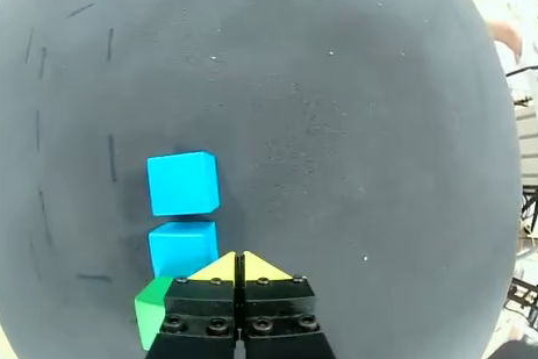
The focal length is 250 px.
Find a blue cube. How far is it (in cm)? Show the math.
Position in the image: (183, 180)
Edge pixels: (180, 153), (186, 213)
Apparent span = √((186 - 180)² + (213 - 153)²) = 60 px
Physical span ≈ 2.9 cm
Distance = focal length · physical span / apparent span = 250 · 2.9 / 60 = 12.1 cm
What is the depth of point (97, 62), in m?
0.155
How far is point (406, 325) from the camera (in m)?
0.128
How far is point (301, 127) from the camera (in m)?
0.141
